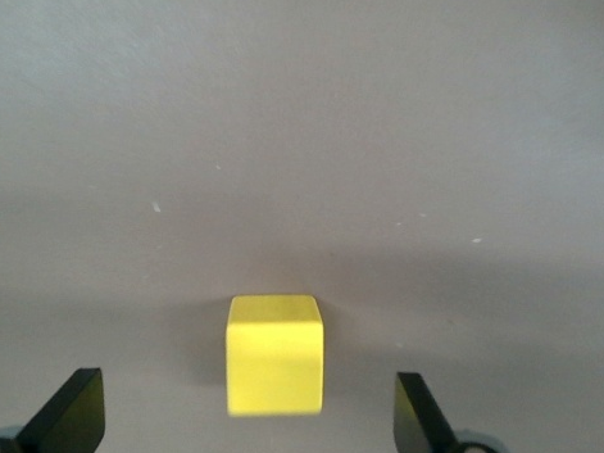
distance the surface at x=199, y=395 to the surface at x=95, y=126 (cm) = 17.5
point-to-point distance the surface at x=298, y=430–the surface at x=127, y=438 (cm) = 10.8
the surface at x=496, y=380 distance from the surface at x=218, y=226 (cm) = 19.7
depth to the surface at x=568, y=306 (cm) = 31.0
camera range to the surface at x=298, y=430 (cm) = 31.7
sensor-to-surface at x=199, y=395 distance (cm) = 31.1
the surface at x=496, y=380 camera depth (cm) = 31.6
the surface at x=218, y=226 camera distance (cm) = 29.3
